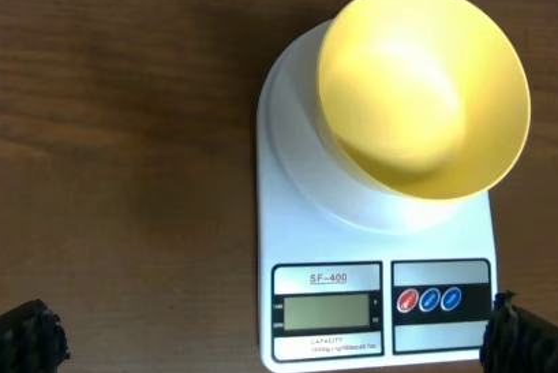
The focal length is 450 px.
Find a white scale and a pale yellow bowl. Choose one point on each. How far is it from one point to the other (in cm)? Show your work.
White scale: pixel (378, 258), depth: about 26.7 cm
Pale yellow bowl: pixel (424, 88), depth: about 27.2 cm
Difference in the image plane: about 10.8 cm
Depth difference = 27.2 - 26.7 = 0.5 cm
Total distance = sqrt(difference in the image plane^2 + depth difference^2) = sqrt(10.8^2 + 0.5^2) = 10.8 cm
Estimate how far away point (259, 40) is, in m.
0.308
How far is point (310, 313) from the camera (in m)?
0.256
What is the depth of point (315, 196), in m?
0.253
